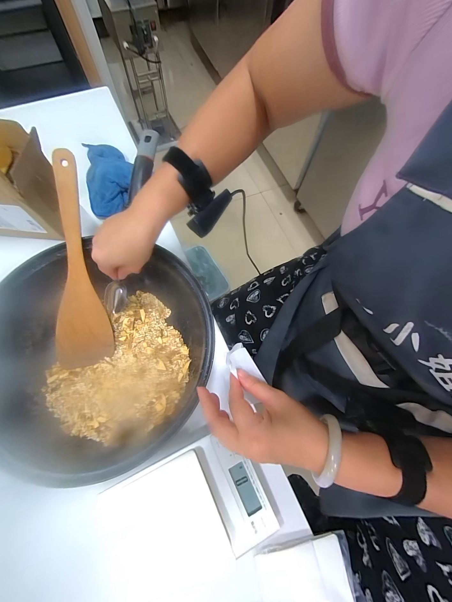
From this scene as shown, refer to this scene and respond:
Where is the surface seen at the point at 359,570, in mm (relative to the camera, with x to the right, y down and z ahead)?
(189, 381, 338)

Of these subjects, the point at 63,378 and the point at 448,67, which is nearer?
the point at 448,67

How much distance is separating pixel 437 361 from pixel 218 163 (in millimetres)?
313

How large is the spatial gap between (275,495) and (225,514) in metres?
0.089

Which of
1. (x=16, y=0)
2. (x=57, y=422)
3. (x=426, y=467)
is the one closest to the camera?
(x=426, y=467)

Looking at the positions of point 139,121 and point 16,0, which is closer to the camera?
point 16,0

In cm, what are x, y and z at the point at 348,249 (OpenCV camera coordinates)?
(11.7, -5.0, 22.8)

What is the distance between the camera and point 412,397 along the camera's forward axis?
11.35 inches

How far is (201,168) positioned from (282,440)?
30.1 centimetres

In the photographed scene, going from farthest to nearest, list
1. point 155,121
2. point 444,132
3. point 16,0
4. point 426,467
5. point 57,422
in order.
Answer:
point 155,121
point 16,0
point 57,422
point 426,467
point 444,132

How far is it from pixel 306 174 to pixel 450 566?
4.885ft

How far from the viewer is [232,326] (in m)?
0.486

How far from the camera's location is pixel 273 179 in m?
1.593

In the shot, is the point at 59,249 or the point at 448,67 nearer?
the point at 448,67

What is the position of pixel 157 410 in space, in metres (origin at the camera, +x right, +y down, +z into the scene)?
(-0.094, 0.152, 0.331)

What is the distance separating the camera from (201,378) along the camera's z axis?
0.317 m

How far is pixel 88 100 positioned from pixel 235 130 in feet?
2.053

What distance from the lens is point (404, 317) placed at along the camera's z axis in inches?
8.50

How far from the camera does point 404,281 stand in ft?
0.657

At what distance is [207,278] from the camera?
1.163 meters

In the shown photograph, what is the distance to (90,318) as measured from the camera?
15.00 inches

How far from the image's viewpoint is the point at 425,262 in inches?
7.10

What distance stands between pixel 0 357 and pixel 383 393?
0.532 meters
